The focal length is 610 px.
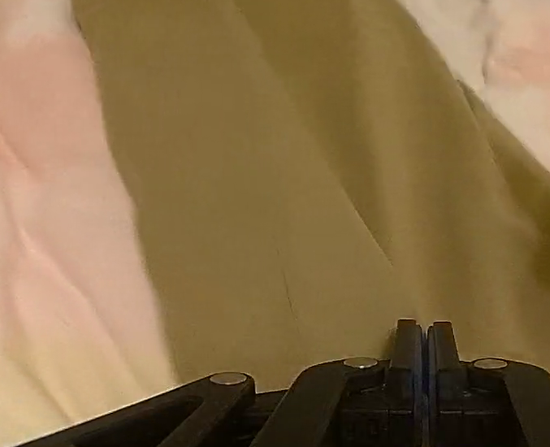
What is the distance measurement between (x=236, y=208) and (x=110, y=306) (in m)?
0.066

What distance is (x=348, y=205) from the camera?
8.92 inches

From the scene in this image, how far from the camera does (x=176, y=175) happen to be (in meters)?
0.260

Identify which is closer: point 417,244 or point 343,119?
point 417,244

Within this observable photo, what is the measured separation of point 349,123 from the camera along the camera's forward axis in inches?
10.19

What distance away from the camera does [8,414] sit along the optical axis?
0.220 meters

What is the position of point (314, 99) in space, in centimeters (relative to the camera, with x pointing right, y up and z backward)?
(1.8, 5.7, -27.3)

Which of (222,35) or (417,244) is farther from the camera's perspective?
(222,35)

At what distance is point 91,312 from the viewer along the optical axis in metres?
0.239

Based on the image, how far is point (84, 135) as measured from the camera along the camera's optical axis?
0.288m

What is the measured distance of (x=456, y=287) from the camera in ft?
0.628

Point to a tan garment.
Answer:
[274, 129]

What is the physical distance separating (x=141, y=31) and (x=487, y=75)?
187mm

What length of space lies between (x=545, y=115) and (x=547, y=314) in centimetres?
12.8

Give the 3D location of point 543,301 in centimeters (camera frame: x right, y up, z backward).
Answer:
(8.5, -2.7, -18.0)

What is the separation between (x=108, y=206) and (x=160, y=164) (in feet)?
0.099

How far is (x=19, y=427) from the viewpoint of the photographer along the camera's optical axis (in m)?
0.216
